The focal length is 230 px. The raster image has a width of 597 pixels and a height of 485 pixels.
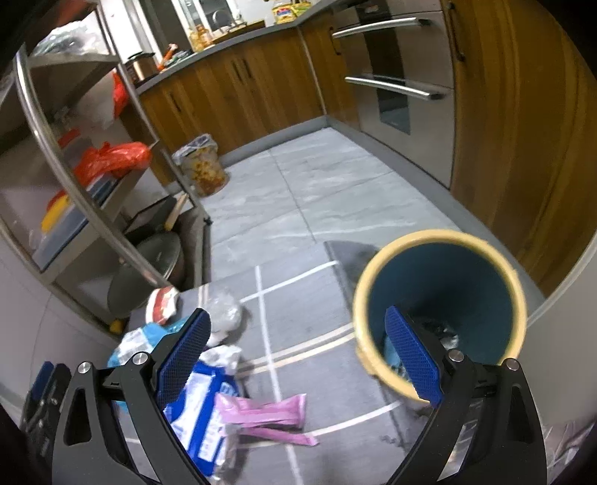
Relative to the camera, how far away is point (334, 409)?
23.3 centimetres

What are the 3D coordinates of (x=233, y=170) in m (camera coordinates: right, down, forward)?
(-0.425, -0.488, 1.382)

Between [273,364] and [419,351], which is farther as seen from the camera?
[273,364]

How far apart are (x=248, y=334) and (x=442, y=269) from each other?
35.6 cm

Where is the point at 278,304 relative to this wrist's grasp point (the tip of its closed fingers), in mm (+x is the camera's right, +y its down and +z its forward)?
(-36, 59, 237)

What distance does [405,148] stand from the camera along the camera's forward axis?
2.382 feet

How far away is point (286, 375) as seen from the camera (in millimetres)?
283

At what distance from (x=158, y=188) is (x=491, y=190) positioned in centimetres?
170.2

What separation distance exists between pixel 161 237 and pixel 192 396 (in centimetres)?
56.5

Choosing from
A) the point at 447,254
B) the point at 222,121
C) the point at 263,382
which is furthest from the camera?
the point at 222,121

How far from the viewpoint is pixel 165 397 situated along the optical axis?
0.056 metres

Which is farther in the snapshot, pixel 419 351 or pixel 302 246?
pixel 302 246

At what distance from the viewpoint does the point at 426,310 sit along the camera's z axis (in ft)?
1.475

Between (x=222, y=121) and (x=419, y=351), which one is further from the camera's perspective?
(x=222, y=121)

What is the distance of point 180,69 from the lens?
89.4cm

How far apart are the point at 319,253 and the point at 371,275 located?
0.391ft

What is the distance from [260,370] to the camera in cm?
29.8

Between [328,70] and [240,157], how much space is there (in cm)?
80.1

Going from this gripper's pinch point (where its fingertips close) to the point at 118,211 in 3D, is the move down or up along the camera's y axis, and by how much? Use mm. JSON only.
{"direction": "up", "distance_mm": 112}

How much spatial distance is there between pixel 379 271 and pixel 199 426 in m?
0.330

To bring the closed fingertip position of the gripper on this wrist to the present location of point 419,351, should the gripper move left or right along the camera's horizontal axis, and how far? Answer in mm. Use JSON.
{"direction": "right", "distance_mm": 44}

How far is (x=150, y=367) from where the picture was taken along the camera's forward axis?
0.061 m

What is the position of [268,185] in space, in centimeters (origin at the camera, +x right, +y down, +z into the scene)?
(-15.3, -29.7, 110.4)

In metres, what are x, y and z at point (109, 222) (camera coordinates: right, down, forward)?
(-0.378, -0.047, 0.337)

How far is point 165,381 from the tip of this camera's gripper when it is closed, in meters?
0.085

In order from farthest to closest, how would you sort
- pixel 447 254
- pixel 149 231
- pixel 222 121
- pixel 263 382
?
pixel 222 121 > pixel 149 231 > pixel 447 254 > pixel 263 382

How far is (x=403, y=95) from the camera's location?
56.2 cm
